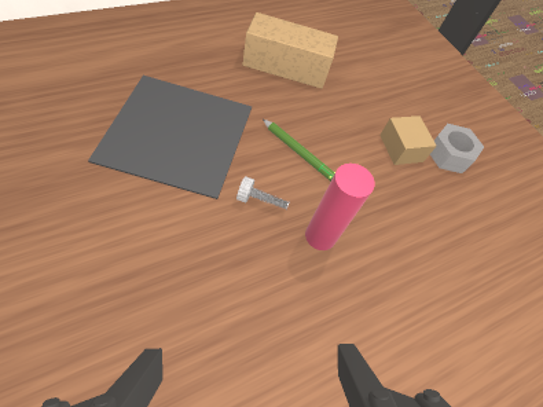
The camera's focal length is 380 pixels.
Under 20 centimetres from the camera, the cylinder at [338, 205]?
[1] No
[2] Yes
[1]
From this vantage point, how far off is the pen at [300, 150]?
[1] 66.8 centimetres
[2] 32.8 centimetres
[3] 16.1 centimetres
[2]
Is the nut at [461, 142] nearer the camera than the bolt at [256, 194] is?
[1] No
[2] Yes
[1]
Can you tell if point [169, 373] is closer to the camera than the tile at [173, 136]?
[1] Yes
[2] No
[1]
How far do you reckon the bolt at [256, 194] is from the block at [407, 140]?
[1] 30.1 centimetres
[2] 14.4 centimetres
[2]
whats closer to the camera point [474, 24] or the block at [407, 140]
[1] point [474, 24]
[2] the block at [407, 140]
[2]
